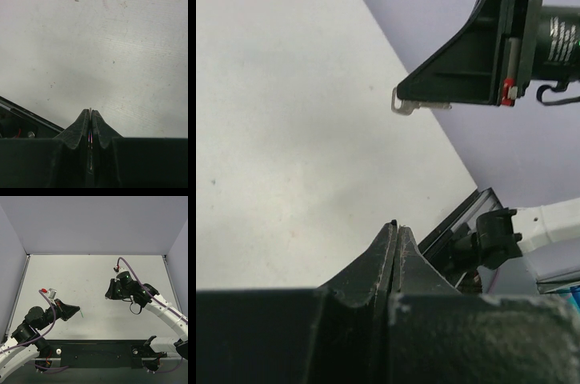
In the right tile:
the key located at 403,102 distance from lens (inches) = 10.8
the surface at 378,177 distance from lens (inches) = 22.3
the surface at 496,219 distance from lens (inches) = 20.5
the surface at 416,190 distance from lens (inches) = 24.7
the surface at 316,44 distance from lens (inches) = 23.8
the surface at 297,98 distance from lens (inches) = 20.3
